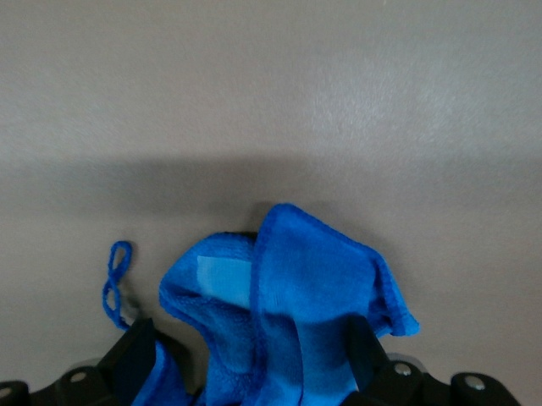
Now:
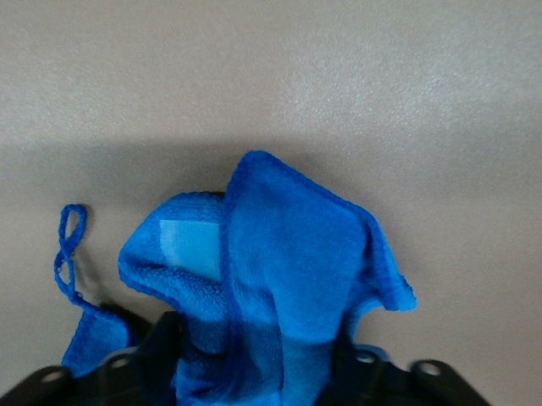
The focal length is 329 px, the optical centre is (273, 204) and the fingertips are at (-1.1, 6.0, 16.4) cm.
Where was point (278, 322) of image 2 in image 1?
[299, 347]
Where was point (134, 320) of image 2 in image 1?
[169, 343]
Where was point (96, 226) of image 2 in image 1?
[140, 259]
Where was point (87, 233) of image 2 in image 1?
[131, 266]
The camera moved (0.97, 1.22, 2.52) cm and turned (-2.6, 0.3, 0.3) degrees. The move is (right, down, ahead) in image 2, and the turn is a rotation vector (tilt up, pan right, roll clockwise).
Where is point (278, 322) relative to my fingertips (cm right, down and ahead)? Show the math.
In image 1: (299, 347)
Lens distortion: small
Corrected for the turn = (299, 347) rotated by (2.6, -0.3, -0.3) degrees = (298, 329)
Shift in x = 298 - 278 = 20 px
Pixels from centre = 298 - 273 = 25 px
Depth = (focal length × move right - pixels from centre × move ahead) / shift = (329 × 0.97 - 25 × 2.52) / 20 = (319.13 - 63) / 20 = 256.13 / 20 = 12.8 cm
Right of the camera = (x - centre x) × depth / focal length = (278 - 273) × 12.8 / 329 = 0.2 cm
Down from the camera = (y - centre y) × depth / focal length = (322 - 204) × 12.8 / 329 = 4.6 cm
From the fingertips = (right, down, depth) - fingertips = (0.2, 4.6, 12.8) - (-1.1, 6.0, 16.4) = (1.3, -1.4, -3.6) cm
Between the fingers? maybe
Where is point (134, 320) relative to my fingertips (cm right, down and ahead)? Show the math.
In image 1: (169, 343)
Lens distortion: small
Corrected for the turn = (169, 343) rotated by (2.6, -0.3, -0.3) degrees = (170, 326)
Shift in x = 170 - 134 = 36 px
Pixels from centre = 170 - 273 = -103 px
Depth = (focal length × move right - pixels from centre × move ahead) / shift = (329 × 0.97 - (-103) × 2.52) / 36 = (319.13 - (-259.56)) / 36 = 578.69 / 36 = 16.1 cm
Right of the camera ≈ -6.9 cm
Down from the camera ≈ 5.8 cm
From the fingertips = (right, down, depth) - fingertips = (-6.9, 5.8, 16.1) - (-1.1, 6.0, 16.4) = (-5.8, -0.2, -0.3) cm
Between the fingers? no
